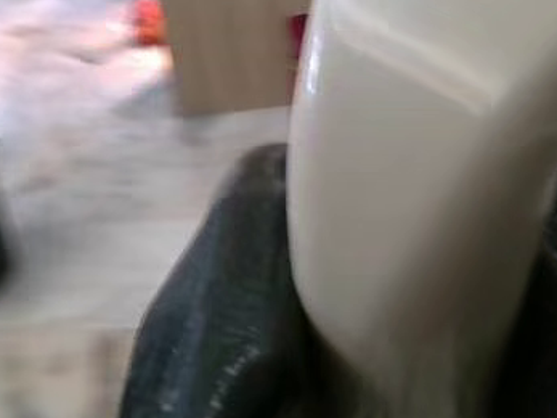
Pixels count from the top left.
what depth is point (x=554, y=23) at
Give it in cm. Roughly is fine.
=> Looks like 7 centimeters.
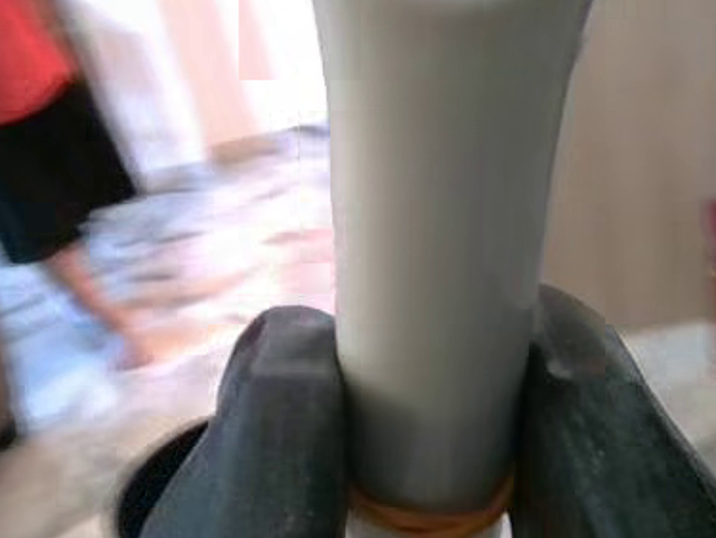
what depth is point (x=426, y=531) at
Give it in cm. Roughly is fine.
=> Looks like 8 centimeters.
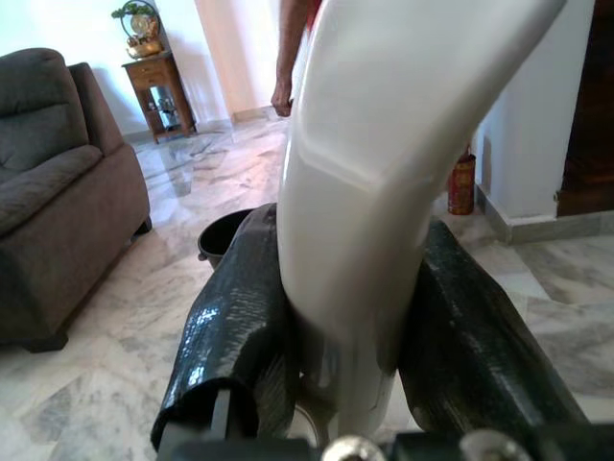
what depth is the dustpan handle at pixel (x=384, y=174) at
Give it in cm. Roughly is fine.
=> Looks like 7 centimeters.
